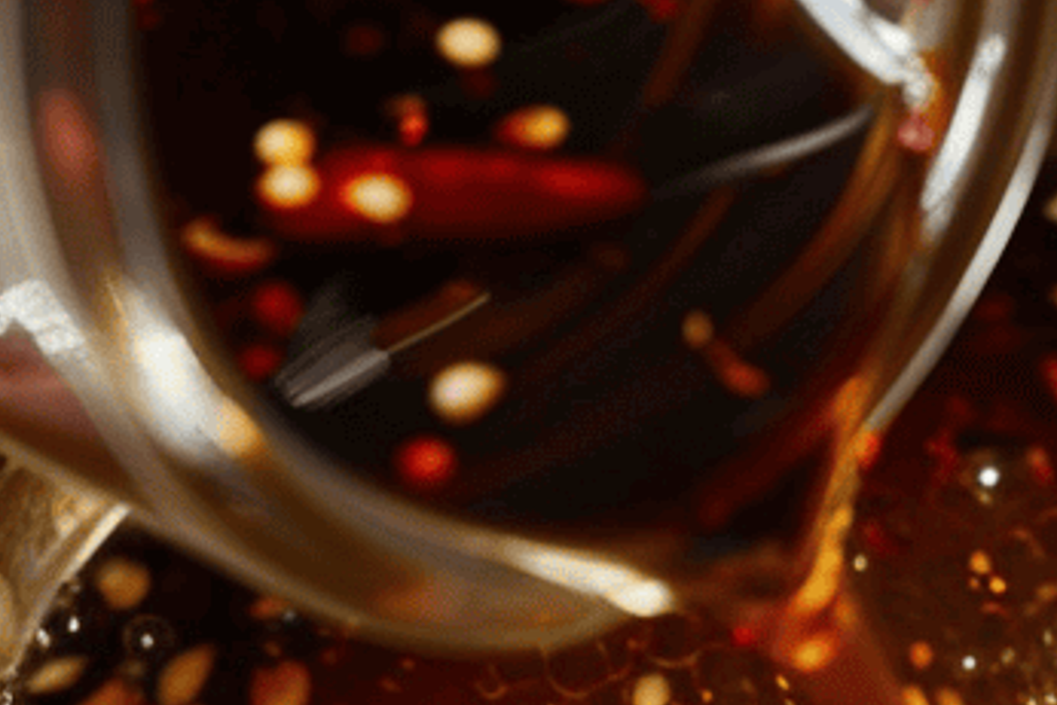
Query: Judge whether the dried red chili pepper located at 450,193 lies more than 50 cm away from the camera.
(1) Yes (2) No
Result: (2)
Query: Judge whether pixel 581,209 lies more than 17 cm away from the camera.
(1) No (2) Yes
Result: (2)
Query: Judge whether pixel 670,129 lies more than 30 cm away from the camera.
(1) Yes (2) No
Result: (1)
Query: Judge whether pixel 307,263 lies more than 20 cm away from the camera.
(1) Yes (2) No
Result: (1)
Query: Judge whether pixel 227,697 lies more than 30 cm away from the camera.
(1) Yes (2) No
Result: (1)
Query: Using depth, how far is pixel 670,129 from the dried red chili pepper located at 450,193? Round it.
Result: 2 cm.
